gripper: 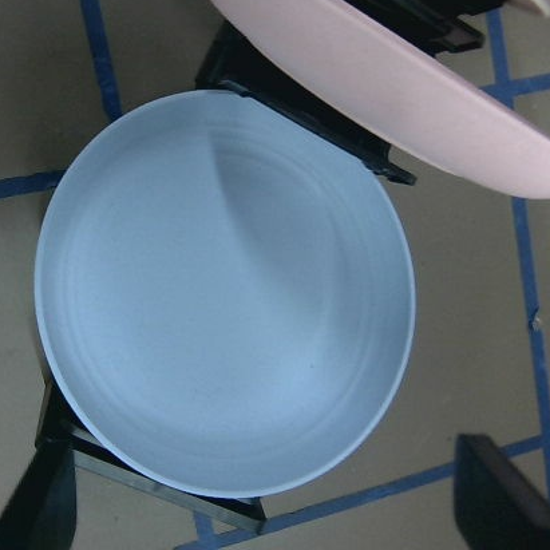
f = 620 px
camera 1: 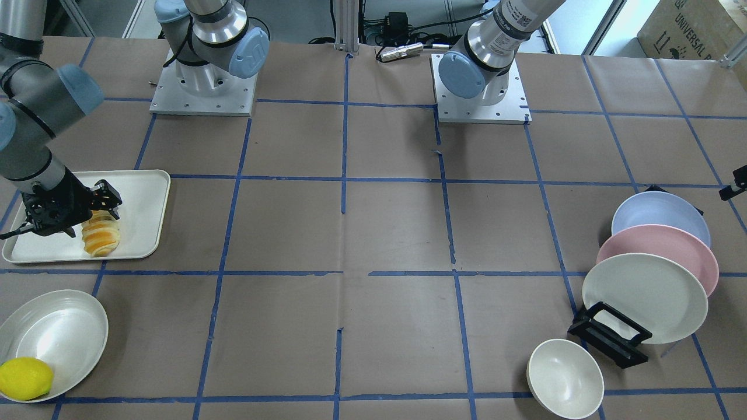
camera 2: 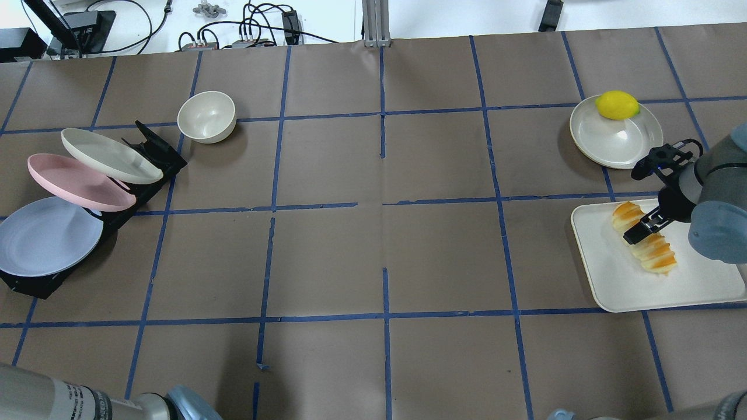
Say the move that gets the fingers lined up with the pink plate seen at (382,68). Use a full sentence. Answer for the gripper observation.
Move 3.8 cm right and 10.2 cm up to align with the pink plate seen at (382,68).
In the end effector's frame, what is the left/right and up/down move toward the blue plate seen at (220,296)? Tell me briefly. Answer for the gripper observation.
0.9 cm left and 0.1 cm up, roughly.
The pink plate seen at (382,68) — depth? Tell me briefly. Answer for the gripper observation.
The depth is 18.4 cm.
